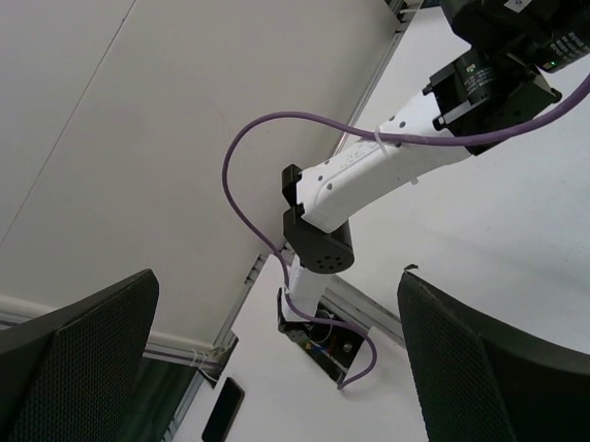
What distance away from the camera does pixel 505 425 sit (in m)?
0.07

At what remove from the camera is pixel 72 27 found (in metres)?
0.72

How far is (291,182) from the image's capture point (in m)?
0.48

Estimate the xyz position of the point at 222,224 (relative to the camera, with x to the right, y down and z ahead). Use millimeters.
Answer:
(-179, 9, 1005)

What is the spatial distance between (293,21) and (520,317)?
0.79 m

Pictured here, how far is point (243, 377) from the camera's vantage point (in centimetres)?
95.6

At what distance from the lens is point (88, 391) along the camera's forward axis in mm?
99

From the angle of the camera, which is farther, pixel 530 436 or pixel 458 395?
pixel 458 395

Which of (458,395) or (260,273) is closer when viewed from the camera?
(458,395)

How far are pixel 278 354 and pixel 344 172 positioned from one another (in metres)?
0.59

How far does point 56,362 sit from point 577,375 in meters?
0.10

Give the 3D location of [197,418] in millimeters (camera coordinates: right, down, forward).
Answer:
(-249, 508, 1021)

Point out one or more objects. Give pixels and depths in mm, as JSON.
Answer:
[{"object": "dark phone", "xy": [222, 416], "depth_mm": 945}]

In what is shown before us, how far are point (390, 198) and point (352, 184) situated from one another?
0.43m

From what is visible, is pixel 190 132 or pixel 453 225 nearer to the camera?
pixel 453 225

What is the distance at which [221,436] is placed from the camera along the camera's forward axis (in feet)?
3.02

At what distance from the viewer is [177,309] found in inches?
39.44

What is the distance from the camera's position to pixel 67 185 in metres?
0.78
